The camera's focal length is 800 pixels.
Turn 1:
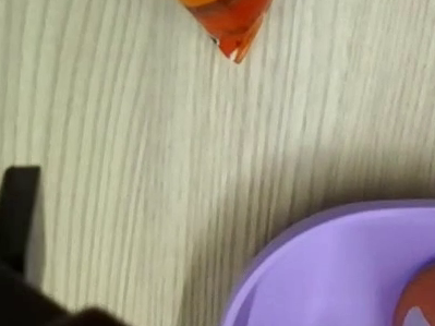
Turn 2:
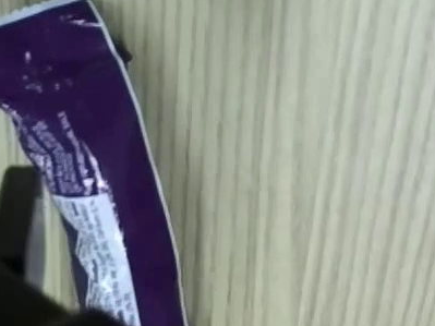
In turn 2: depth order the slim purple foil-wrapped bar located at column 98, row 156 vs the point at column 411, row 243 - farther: point at column 411, row 243
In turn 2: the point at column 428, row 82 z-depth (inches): 10.3
